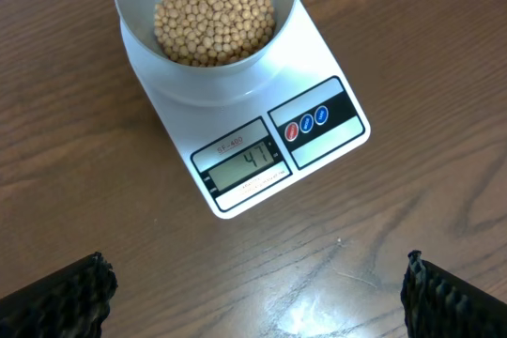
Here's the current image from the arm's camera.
<question>Is the closest approach of the TCP's axis to the display within 1.3 cm? True or false?</question>
<answer>false</answer>
<question>Is the scale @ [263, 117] less than 40 cm from the gripper's fingertips? True or false?</question>
<answer>true</answer>
<question>Still short of the display after the jaws advance 30 cm straight ahead? True or false?</question>
<answer>false</answer>
